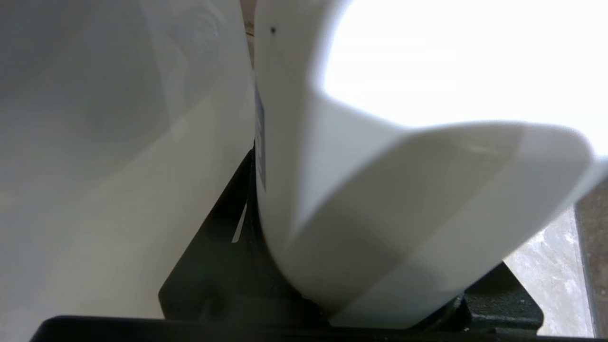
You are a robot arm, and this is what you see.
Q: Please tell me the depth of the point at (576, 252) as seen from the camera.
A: 12 in
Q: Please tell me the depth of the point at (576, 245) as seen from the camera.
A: 12 in
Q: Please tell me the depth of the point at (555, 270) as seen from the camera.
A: 11 in
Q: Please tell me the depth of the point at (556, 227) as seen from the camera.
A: 12 in
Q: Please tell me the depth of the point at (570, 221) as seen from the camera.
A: 13 in
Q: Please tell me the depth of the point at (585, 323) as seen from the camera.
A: 10 in
